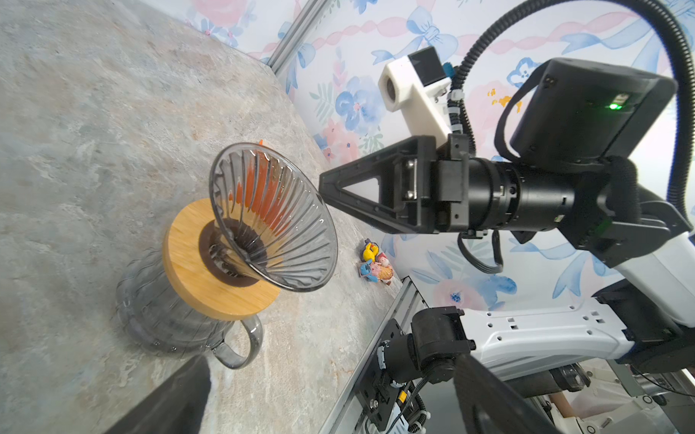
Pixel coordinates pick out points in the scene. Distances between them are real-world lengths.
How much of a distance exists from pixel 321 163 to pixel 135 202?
0.456m

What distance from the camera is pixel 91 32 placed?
0.342 meters

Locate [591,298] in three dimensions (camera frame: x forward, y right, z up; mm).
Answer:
(391, 357, -113)

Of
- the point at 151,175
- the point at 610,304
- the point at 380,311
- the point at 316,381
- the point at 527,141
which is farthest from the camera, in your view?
the point at 380,311

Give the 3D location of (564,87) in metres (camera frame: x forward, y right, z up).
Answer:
(0.176, 0.141, 0.079)

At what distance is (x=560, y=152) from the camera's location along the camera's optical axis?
19.2 cm

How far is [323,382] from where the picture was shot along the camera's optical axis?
340 millimetres

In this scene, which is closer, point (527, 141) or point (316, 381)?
point (527, 141)

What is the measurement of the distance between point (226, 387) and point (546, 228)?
0.334 meters

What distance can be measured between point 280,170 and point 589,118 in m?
0.219

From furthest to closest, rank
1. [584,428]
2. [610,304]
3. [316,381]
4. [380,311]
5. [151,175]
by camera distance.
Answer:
[584,428] > [380,311] > [610,304] > [316,381] > [151,175]

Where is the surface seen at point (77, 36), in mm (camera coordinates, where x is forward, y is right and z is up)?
(323, -357, 223)

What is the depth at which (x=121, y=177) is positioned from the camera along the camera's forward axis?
0.274 m

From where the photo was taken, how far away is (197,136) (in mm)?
394

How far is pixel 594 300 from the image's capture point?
0.389m

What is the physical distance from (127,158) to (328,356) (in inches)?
13.95

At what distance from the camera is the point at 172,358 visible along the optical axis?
227 mm

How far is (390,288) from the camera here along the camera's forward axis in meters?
0.620

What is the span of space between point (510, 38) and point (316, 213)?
0.607 m

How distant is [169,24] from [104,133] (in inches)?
13.32

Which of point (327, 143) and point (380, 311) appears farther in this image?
point (327, 143)

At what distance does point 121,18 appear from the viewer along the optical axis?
0.400m
